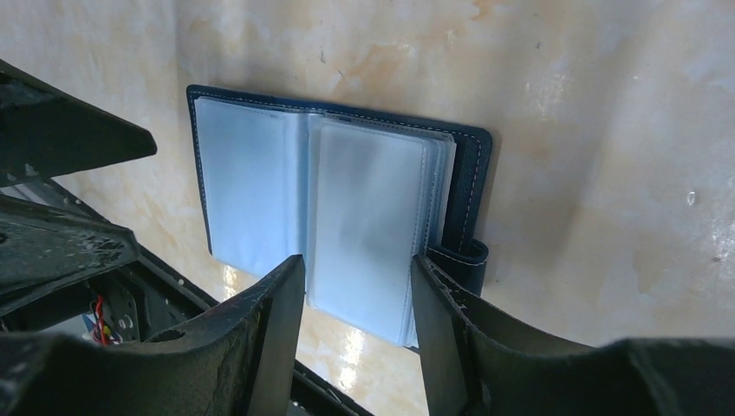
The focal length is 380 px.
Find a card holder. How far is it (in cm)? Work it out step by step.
Location: (307, 164)
Edges: (315, 307), (347, 107)
Span in the image = √((347 − 315)² + (307 − 107)²) = 203 px
True span ≈ 9.7 cm
Depth = focal length × true span ÷ span in the image = 380 × 9.7 ÷ 203 = 18.2 cm
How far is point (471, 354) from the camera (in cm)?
6.9
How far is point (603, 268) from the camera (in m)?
0.124
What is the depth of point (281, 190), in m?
0.176
